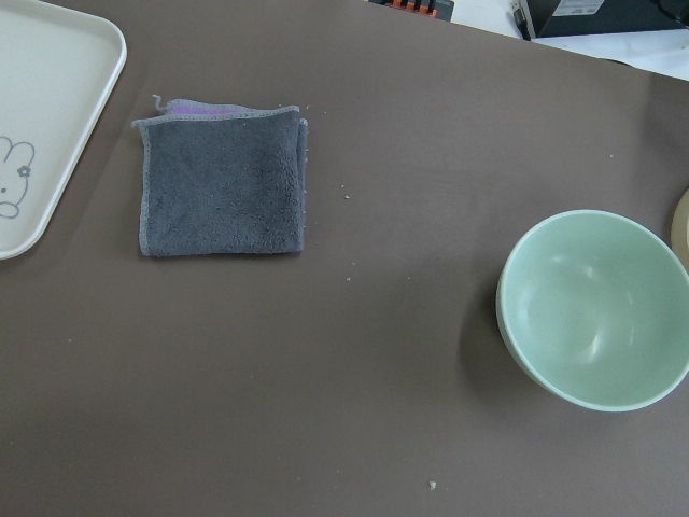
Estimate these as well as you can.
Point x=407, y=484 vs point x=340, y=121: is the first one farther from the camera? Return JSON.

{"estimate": false}

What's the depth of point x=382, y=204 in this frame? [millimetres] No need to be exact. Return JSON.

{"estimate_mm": 400}

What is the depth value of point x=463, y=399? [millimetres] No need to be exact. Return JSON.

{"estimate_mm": 361}

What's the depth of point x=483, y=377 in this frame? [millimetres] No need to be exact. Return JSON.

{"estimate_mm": 365}

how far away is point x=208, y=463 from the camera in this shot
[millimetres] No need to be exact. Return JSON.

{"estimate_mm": 341}

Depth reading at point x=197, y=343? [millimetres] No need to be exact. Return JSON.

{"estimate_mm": 363}

